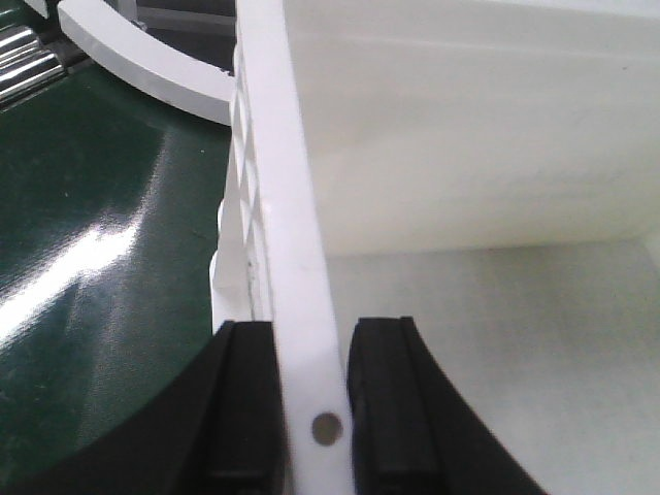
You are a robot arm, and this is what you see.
(1) The spot at pixel (608, 419) or the spot at pixel (24, 96): which one is farther away from the camera?
Solution: The spot at pixel (24, 96)
(2) Give the depth of the spot at pixel (323, 382) relative to the camera. (in cm)
Solution: 9.6cm
(3) Is the spot at pixel (39, 475) at a shallower depth than the spot at pixel (342, 229)?
Solution: Yes
(4) need distance the spot at pixel (72, 269) to the spot at pixel (39, 475)
(in cm)
Solution: 35.0cm
(5) Now find how far the spot at pixel (530, 219) is from the spot at pixel (342, 229). (in cm)
Solution: 13.6cm
(6) Measure the straight-line distance from the spot at pixel (608, 419) to the spot at pixel (323, 382). (in cm)
Solution: 34.1cm
